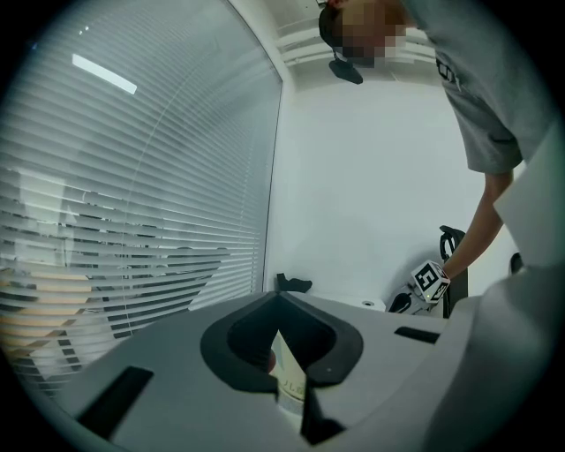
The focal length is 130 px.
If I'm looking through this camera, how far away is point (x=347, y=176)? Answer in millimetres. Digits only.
819

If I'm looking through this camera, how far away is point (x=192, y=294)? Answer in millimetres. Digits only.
330

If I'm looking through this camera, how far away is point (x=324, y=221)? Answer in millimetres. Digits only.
857

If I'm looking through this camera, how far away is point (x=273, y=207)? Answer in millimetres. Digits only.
724

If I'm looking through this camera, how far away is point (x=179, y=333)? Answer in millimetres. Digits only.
42

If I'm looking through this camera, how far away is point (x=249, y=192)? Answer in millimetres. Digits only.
580

